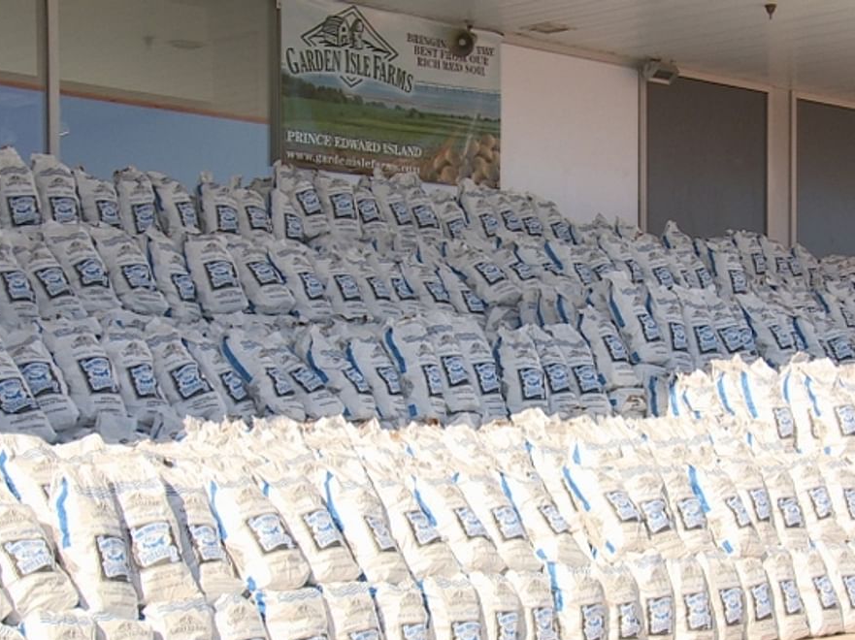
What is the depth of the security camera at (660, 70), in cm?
1391.4
